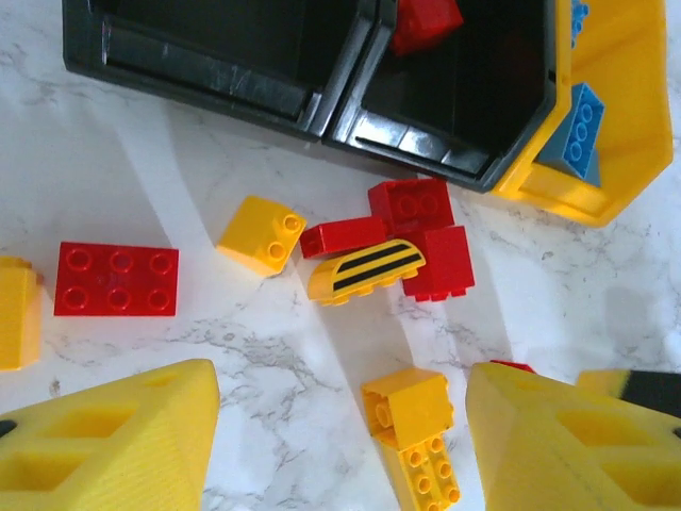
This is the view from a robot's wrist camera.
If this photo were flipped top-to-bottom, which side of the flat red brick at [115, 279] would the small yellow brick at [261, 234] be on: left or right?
right
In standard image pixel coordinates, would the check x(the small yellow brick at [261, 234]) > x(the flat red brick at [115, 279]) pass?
yes
